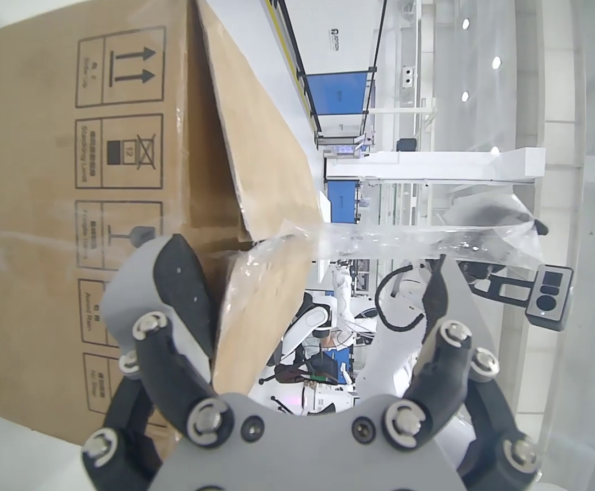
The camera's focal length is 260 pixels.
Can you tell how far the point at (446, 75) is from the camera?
About 620cm
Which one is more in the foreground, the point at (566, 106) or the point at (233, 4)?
The point at (233, 4)
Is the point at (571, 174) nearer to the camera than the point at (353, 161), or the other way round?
The point at (571, 174)
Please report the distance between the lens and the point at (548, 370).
About 444cm
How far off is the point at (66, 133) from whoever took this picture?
About 14cm
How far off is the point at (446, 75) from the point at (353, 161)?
About 308cm
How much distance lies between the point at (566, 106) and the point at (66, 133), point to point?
About 682cm
